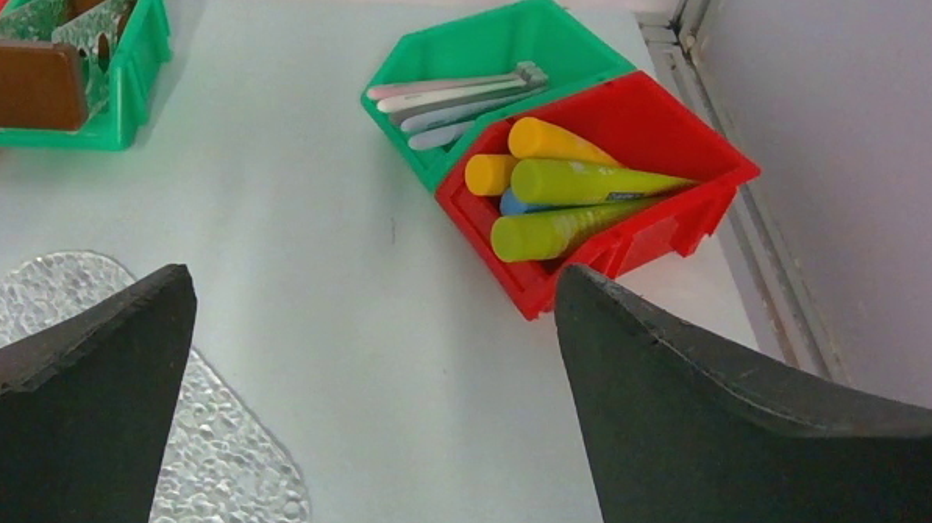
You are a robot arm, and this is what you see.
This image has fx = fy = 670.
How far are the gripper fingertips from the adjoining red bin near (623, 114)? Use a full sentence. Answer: From the end effector fingertips to the adjoining red bin near (623, 114) it is 41.0 centimetres.
